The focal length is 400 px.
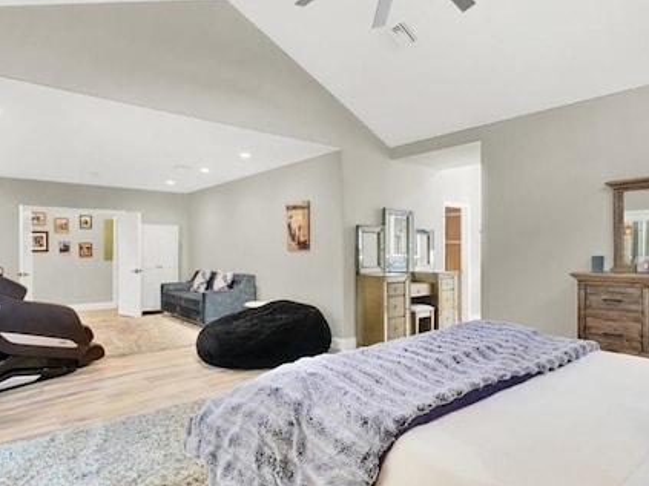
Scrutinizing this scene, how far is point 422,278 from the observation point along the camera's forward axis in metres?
5.87

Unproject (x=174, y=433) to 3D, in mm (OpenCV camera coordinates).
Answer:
(-1040, 1309, 2707)

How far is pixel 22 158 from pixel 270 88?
12.5ft

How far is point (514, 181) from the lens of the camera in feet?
14.4

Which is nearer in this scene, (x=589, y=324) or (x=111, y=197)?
(x=589, y=324)

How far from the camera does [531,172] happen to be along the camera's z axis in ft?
14.0

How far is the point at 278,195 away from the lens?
20.1ft

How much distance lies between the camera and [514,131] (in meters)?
4.38

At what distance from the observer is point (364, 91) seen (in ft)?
15.6

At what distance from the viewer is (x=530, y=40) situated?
3.55 metres

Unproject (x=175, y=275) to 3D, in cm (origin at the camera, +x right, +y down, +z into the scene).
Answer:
(-318, 69, 844)

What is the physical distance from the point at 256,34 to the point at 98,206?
5102 millimetres

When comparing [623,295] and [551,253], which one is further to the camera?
[551,253]

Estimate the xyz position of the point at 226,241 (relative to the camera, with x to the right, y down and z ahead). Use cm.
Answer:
(-183, -2, 738)

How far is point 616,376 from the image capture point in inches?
71.7

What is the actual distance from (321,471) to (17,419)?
290cm

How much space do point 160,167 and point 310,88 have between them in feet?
9.25

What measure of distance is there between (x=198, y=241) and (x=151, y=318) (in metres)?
1.83

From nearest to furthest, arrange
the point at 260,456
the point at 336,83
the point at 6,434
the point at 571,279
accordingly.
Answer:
the point at 260,456, the point at 6,434, the point at 571,279, the point at 336,83

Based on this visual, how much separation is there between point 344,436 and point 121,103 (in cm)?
358

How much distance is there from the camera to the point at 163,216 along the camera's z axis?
27.5ft

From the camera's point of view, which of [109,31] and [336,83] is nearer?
[109,31]

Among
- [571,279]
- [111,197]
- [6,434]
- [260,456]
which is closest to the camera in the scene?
[260,456]
